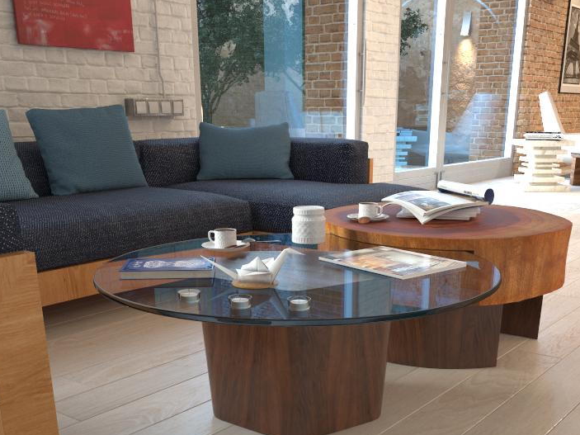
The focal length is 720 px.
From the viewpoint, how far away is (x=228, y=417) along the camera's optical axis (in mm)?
1906

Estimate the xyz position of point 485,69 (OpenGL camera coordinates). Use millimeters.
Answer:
(2200, 1611, -8609)

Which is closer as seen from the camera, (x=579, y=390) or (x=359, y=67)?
(x=579, y=390)

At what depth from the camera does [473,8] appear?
820cm

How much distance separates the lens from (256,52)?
18.3 ft

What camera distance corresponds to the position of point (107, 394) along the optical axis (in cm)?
213

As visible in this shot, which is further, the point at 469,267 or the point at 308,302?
the point at 469,267

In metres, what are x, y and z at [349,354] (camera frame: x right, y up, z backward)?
(0.15, -0.35, -1.82)

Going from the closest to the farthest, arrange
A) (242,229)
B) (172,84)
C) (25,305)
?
(25,305)
(242,229)
(172,84)

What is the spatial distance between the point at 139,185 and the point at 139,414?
202cm

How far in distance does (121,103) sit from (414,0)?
3.70m

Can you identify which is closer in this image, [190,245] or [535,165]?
[190,245]

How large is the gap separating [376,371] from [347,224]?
703mm

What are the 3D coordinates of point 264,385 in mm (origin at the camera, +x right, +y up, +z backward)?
(-67, -423, -1799)

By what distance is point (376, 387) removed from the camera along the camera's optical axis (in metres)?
1.90

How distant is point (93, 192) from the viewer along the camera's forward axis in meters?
3.59

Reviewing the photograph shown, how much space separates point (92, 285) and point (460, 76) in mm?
6105

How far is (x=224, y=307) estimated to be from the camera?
154cm

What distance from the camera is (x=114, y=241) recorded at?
2.96 meters

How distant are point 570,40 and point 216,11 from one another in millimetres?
6674

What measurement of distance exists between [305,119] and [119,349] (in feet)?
12.5

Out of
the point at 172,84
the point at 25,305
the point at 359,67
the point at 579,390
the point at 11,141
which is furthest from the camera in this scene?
the point at 359,67

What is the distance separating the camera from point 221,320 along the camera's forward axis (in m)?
1.47
